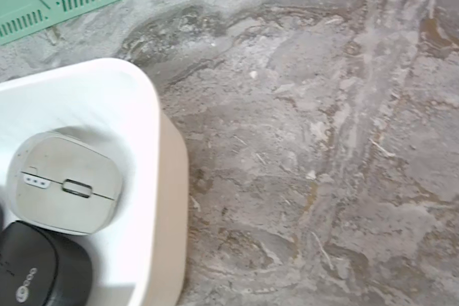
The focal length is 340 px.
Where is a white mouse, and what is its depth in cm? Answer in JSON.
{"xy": [61, 181], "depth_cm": 23.4}
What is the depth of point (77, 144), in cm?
24.2
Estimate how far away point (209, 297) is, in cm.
21.6
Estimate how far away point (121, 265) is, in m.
0.239
